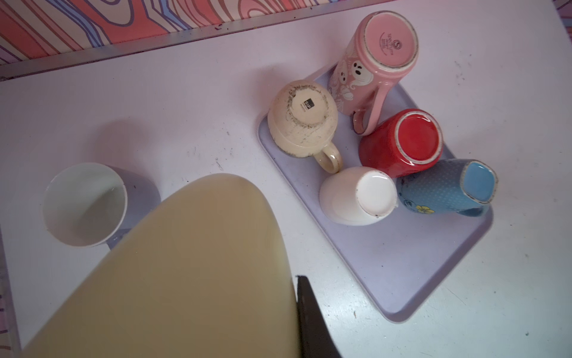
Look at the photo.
Is it a mistake to think the pink mug is larger in real life than the handle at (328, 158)?
A: yes B: no
-> B
Right or left: which direction should I push the pink mug to close its gap with the photo's centre line?
A: left B: right
-> A
Would the gripper need to open wider for the handle than for the pink mug?
A: yes B: no
-> B
Looking at a transparency of this image from the side where it reads correctly, is the pink mug to the right or left?
A: right B: left
-> A
